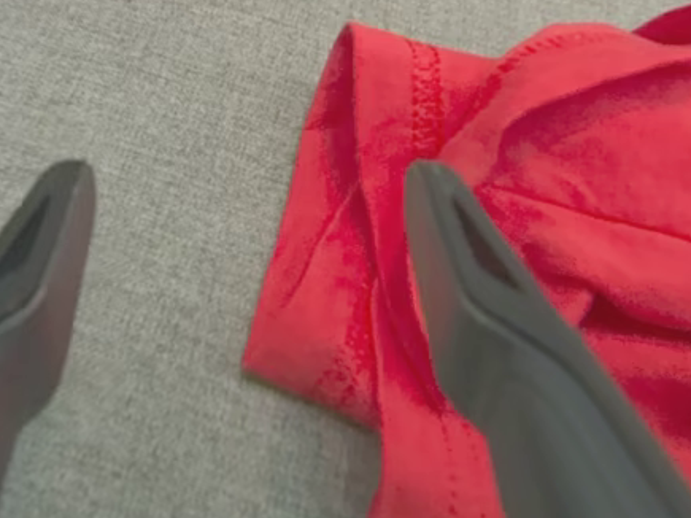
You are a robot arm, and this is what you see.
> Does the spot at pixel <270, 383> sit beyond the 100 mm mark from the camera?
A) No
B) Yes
B
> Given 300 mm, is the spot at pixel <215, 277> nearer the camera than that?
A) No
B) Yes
B
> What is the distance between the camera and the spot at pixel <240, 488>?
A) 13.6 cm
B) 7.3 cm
A
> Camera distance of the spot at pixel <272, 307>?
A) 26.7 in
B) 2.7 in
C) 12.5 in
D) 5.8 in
D
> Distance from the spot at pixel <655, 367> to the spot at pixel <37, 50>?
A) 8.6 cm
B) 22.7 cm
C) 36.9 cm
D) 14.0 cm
D
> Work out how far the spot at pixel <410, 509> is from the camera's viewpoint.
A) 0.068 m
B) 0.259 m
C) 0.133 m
C
